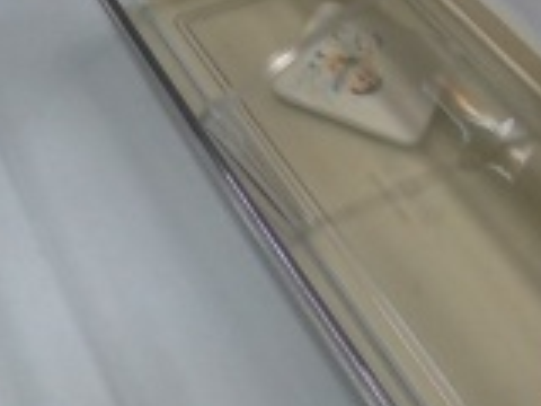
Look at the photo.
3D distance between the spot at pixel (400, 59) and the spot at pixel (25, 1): 16 centimetres.
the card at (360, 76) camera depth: 29 centimetres.
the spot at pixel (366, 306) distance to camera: 23 centimetres.
